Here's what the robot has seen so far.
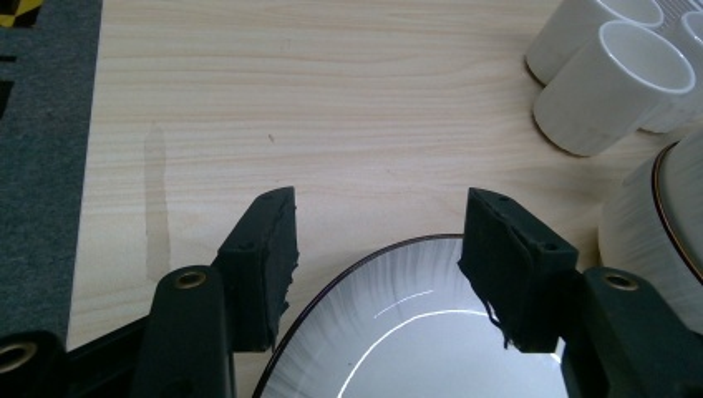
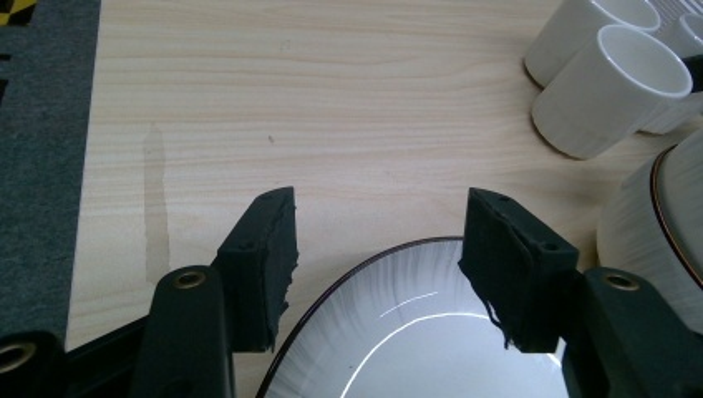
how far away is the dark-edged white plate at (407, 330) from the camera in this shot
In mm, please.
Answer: 156 mm
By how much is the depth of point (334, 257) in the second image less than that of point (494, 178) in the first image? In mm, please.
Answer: 50 mm
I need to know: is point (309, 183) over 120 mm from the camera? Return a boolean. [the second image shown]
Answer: true
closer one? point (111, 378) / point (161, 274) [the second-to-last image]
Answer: point (111, 378)
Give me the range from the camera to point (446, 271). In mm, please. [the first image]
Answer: 157 mm
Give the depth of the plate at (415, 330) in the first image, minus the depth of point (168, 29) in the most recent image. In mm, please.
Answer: -72 mm
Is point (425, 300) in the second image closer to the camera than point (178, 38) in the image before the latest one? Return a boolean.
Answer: true
